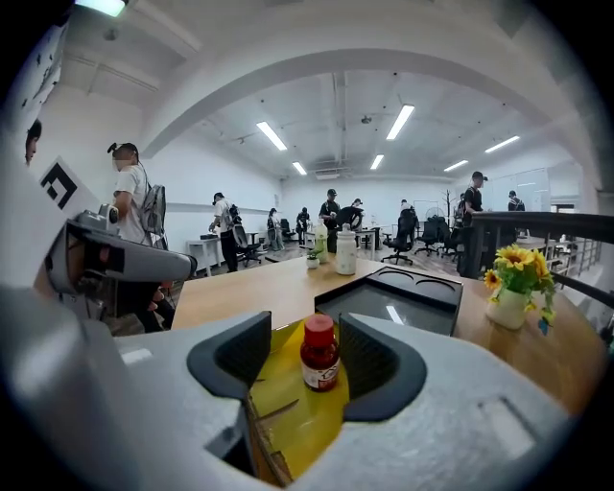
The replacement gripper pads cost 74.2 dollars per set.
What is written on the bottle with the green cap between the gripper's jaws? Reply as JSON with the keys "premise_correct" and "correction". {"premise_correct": false, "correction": "The cap of the bottle between the jaws is red, not green."}
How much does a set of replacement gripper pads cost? 74.2 dollars
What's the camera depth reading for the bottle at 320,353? 13 centimetres
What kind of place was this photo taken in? A large, white-walled office or workroom
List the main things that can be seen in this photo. Gripper, small bottle, black tray, potted flowers, white container, table, office chairs, people
